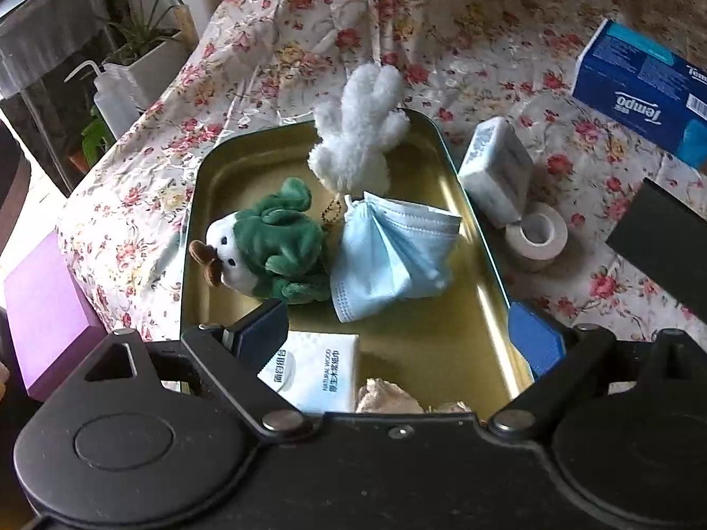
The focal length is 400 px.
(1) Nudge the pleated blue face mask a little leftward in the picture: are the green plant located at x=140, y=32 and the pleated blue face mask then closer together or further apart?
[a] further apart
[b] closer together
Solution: b
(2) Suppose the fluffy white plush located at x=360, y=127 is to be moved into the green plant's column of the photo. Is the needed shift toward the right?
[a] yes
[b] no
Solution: b
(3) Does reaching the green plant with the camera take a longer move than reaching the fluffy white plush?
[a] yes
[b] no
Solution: a
